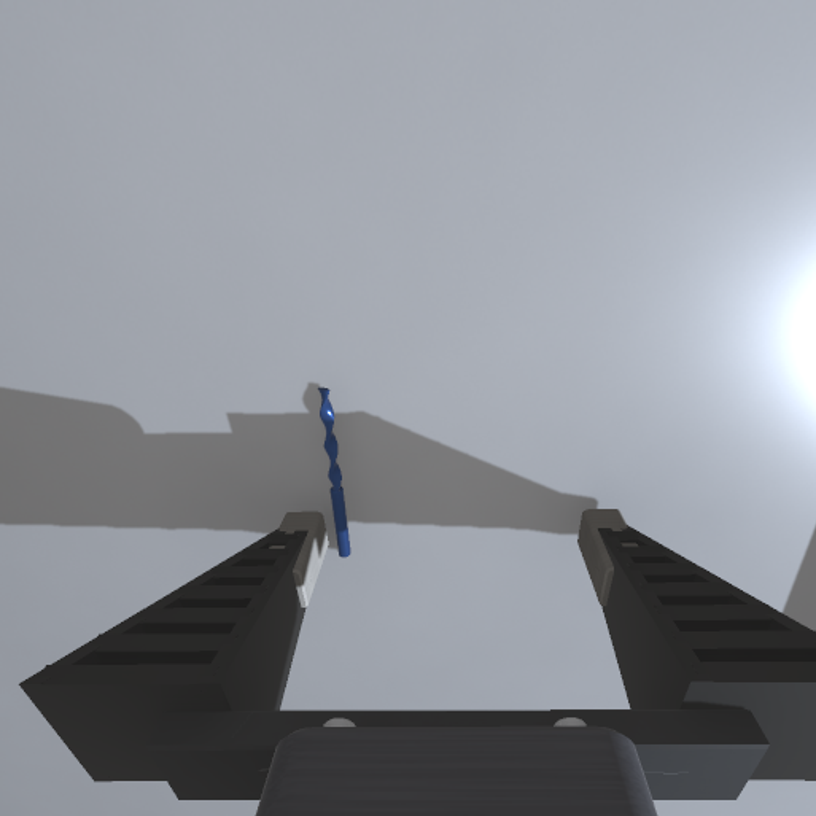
To aim at the drill bit at [334, 476], where should the TCP go, across and up or down? Answer: 0.030 m to the left; 0.016 m up
Need to align with the spot at [31, 32]: what's my horizontal and vertical correction? Answer: 0.073 m to the left; 0.104 m up
Work out how the tool tip must move in its own frame to touch the spot at [512, 134]. Answer: 0.011 m to the right; 0.089 m up; 0.005 m forward
